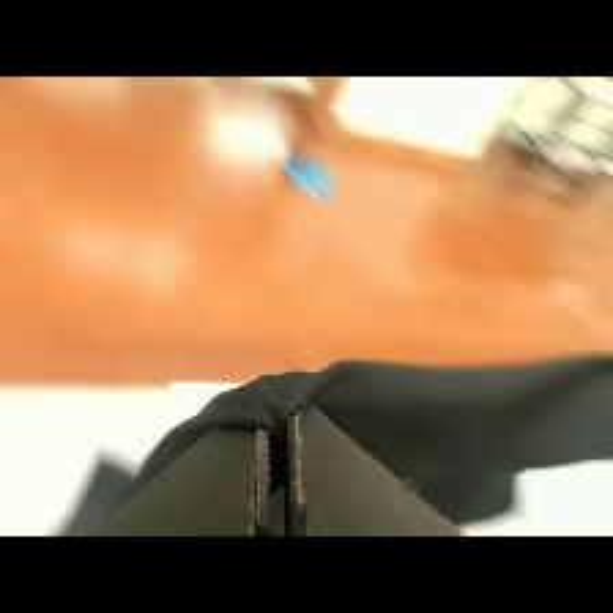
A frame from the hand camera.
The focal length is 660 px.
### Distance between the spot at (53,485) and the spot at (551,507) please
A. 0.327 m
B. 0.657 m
B. 0.657 m

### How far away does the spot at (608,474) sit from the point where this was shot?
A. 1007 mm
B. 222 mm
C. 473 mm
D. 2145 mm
A. 1007 mm

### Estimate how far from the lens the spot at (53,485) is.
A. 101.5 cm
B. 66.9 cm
B. 66.9 cm

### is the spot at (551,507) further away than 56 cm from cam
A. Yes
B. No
A. Yes

